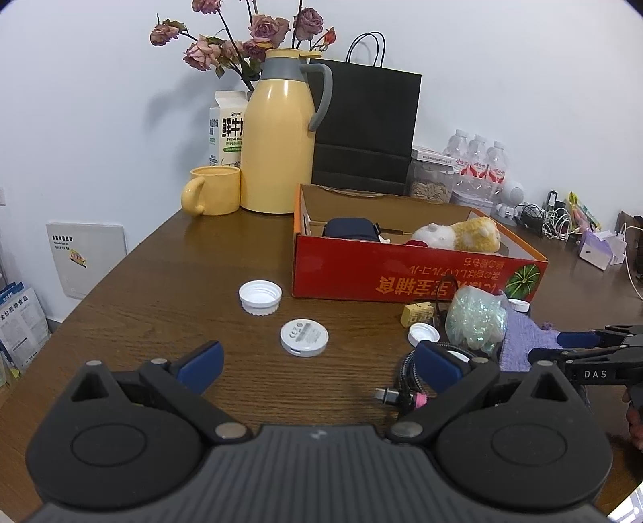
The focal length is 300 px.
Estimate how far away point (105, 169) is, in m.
0.729
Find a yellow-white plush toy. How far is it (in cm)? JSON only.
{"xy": [476, 235], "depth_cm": 37.7}
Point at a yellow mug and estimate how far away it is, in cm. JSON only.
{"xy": [213, 191], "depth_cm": 49.2}
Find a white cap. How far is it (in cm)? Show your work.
Location: (260, 297)
Endpoints: (239, 297), (280, 297)
Apparent size = 280 - 239 = 41 px
True size ≈ 3.9 cm
Depth = focal length * true size / apparent size = 300 * 3.9 / 41 = 28.5 cm
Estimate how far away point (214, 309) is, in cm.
28.2
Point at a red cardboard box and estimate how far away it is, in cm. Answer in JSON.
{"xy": [329, 267], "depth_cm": 29.5}
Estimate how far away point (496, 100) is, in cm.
64.7
